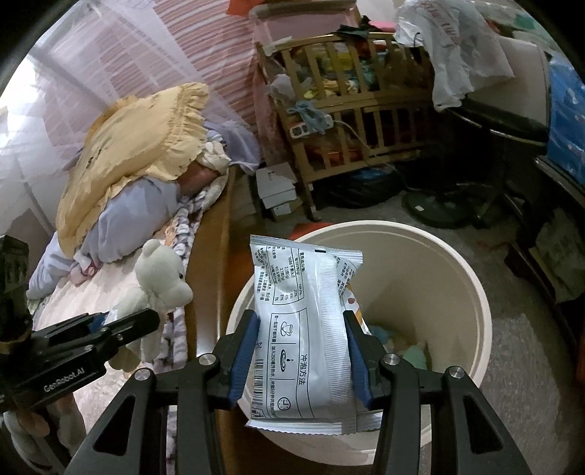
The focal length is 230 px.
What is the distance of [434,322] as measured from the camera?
263 millimetres

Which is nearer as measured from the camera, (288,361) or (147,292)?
(288,361)

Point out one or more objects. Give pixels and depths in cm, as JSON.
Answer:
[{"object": "silver-white printed sachet", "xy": [307, 329], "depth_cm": 10.9}]

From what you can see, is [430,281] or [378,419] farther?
[430,281]

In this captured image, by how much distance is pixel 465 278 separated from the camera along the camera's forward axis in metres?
0.181

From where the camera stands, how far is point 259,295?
0.440 ft

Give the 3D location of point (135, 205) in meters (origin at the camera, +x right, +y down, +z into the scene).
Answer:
(-0.334, -0.113, 0.379)

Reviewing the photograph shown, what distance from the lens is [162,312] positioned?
160 mm

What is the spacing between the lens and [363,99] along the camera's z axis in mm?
721

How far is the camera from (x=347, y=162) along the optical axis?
0.922 metres

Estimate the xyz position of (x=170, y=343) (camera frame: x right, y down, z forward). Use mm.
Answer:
(-138, 94, 212)

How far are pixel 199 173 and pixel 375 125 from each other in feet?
2.547

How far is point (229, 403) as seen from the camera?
0.064 metres

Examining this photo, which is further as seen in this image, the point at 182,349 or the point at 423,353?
the point at 423,353

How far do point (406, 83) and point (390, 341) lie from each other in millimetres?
1005

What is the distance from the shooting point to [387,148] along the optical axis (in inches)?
34.67

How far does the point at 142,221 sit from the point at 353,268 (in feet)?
1.470

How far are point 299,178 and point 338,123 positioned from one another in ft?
1.082
